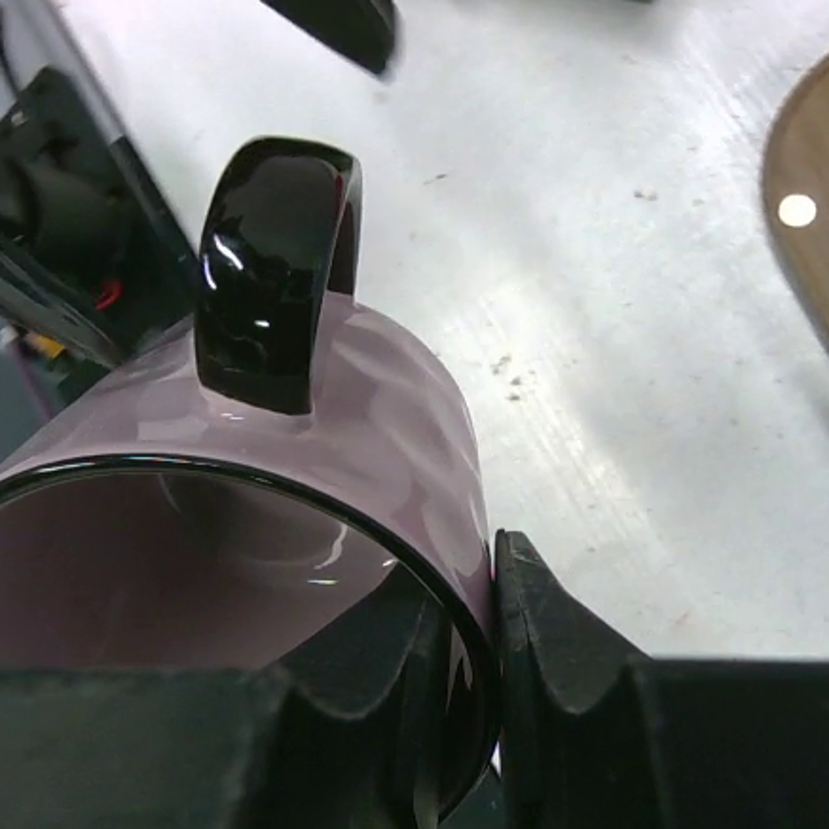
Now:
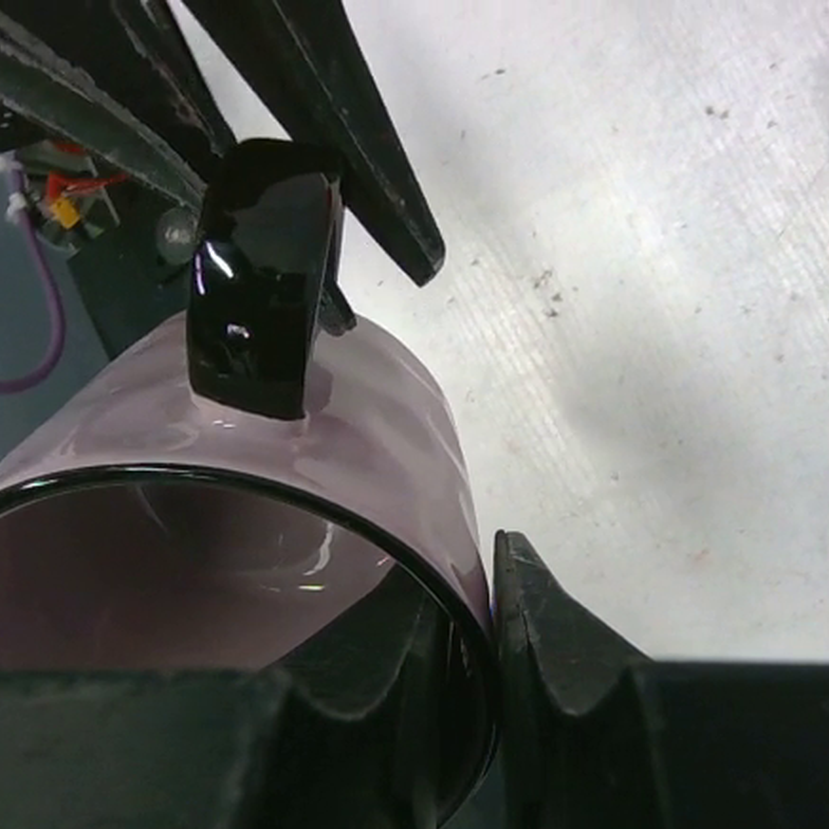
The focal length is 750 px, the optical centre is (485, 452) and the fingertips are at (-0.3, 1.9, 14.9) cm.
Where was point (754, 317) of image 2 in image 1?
[704, 384]
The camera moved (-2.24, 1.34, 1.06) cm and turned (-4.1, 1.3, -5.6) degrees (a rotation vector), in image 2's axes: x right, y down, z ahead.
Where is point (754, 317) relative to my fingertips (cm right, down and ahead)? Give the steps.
In image 1: (704, 384)
Lens distortion: small
With the camera's turn undone = (704, 384) rotated by (4.1, -1.3, 5.6) degrees = (696, 351)
Shift in x = 696 - 754 = -58 px
Pixels from centre = 696 - 485 = 211 px
Depth = (focal length * move right - pixels from centre * move ahead) / shift = (750 * (-2.24) - 211 * 1.06) / (-58) = (-1680 - 223.66) / (-58) = -1903.66 / (-58) = 32.8 cm
Right of the camera = (x - centre x) * depth / focal length = (754 - 485) * 32.8 / 750 = 11.8 cm
Down from the camera = (y - centre y) * depth / focal length = (317 - 452) * 32.8 / 750 = -5.9 cm
From the fingertips = (right, down, depth) - fingertips = (11.8, -5.9, 32.8) - (-0.3, 1.9, 14.9) = (12.1, -7.8, 17.9) cm
Is that point where the fingertips would close? no
